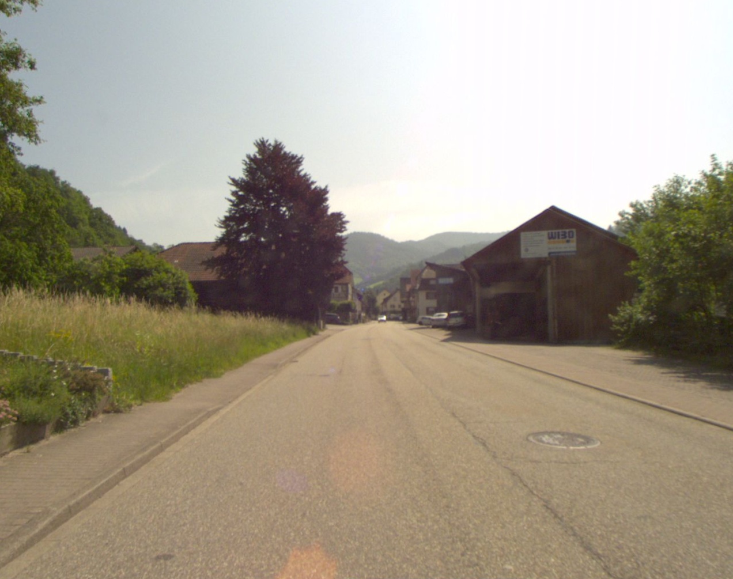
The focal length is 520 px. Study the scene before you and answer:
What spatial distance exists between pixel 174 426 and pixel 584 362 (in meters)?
14.0

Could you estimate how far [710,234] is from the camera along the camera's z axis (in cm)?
1439

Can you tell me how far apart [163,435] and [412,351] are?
15823mm

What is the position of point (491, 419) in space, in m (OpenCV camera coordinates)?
(1.90, 2.01, 8.01)

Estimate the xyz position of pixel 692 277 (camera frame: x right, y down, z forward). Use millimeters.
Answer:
(8704, -272, 14371)

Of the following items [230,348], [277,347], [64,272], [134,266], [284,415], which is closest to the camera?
[284,415]

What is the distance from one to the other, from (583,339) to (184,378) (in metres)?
25.0

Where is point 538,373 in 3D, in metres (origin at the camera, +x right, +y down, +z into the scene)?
(4.61, 2.28, 14.17)

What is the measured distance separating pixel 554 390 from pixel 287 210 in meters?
31.3

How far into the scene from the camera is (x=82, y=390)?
6919 mm

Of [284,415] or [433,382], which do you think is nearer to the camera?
[284,415]

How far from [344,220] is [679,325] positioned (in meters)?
24.4

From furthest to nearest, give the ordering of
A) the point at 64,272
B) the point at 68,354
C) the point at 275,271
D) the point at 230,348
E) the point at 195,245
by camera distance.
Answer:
the point at 195,245, the point at 275,271, the point at 64,272, the point at 230,348, the point at 68,354

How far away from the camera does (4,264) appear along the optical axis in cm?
2163

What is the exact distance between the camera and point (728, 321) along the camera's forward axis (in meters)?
16.6

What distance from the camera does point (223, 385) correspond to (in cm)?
1209

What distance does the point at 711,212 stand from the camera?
44.1ft

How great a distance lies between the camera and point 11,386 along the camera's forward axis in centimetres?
621

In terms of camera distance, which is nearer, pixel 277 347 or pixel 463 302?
pixel 277 347

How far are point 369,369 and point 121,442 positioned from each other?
369 inches

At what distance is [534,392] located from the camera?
1095 cm

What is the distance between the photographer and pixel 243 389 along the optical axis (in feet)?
37.8
